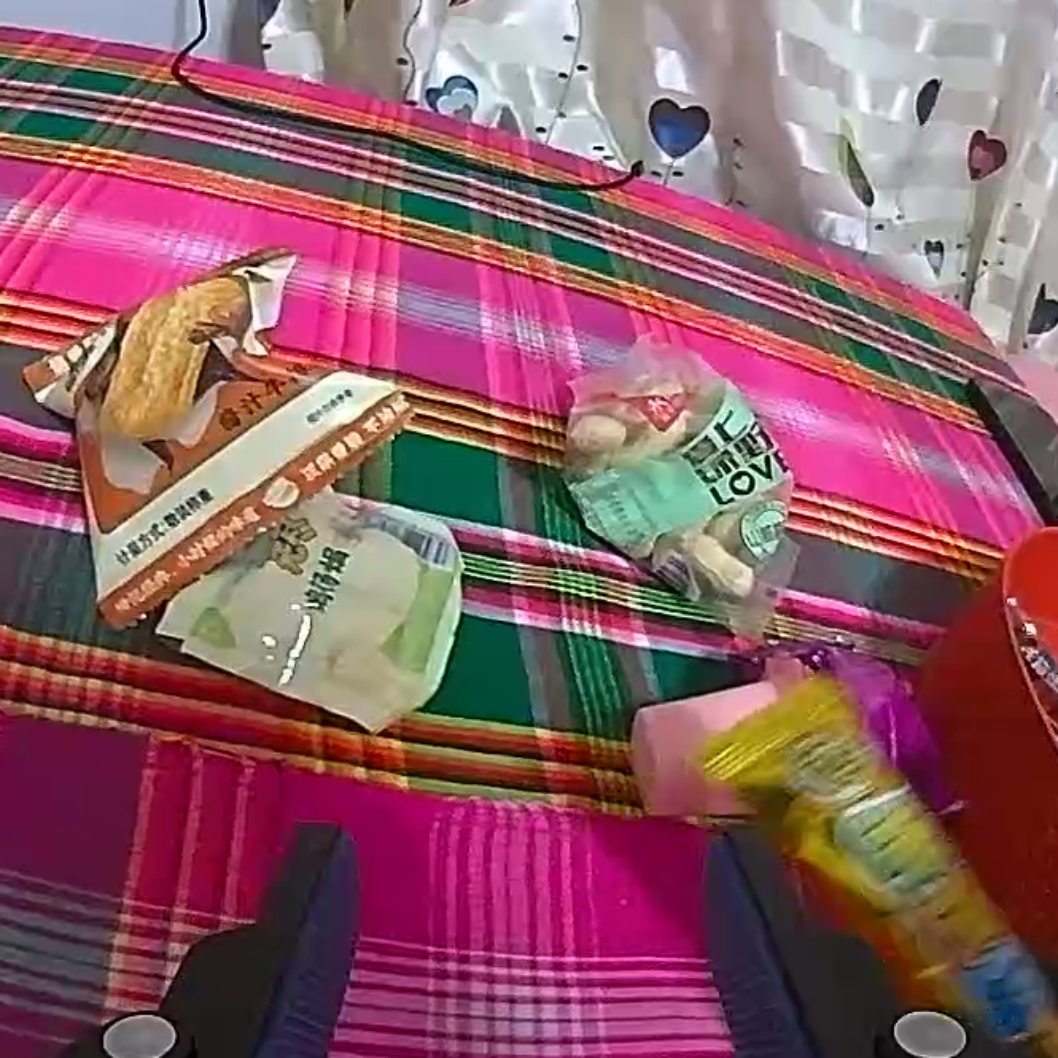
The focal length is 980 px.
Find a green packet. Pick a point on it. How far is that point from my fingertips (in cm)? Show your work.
Where the fingertips would meet: at (519, 856), depth ≈ 13.1 cm
Green packet: at (338, 606), depth ≈ 22.6 cm
Forward = object depth − fingertip depth = 22.6 − 13.1 = 9.5 cm
Right of the fingertips ≈ -4.3 cm
Down from the fingertips ≈ -3.4 cm
Distance = √(forward² + right² + down²) = √(9.5² + (-4.3)² + (-3.4)²) = 11.0 cm
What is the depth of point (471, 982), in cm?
19.6
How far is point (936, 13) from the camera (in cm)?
59.5
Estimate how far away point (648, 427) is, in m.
0.288
